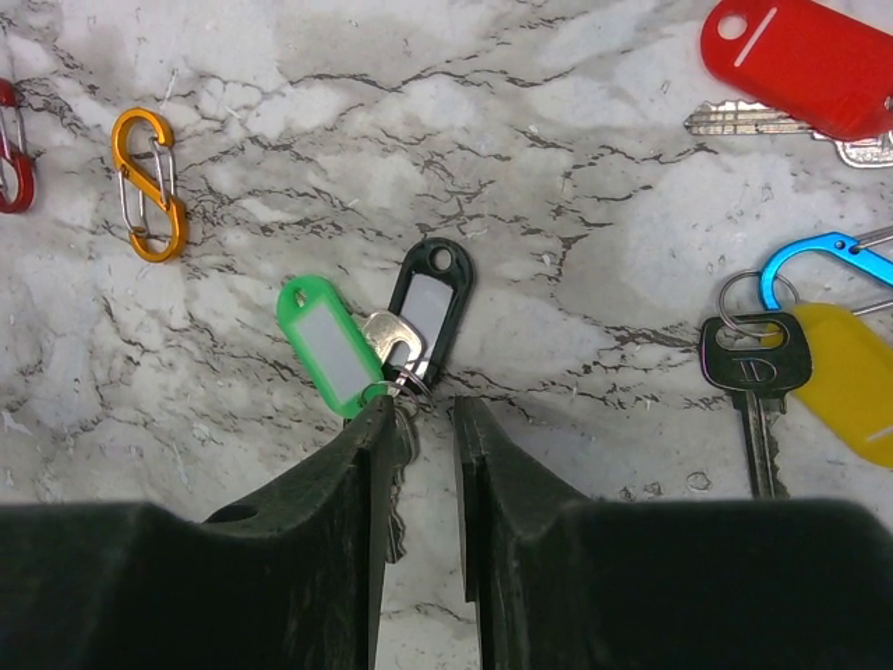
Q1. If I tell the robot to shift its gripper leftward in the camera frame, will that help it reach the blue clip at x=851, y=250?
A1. No

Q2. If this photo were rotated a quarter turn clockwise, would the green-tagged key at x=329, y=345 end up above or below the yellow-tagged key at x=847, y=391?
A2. Above

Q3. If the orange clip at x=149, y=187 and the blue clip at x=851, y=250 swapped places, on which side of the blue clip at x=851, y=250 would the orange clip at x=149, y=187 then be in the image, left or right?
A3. Right

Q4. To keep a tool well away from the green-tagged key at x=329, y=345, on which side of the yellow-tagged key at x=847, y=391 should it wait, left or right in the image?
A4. Right

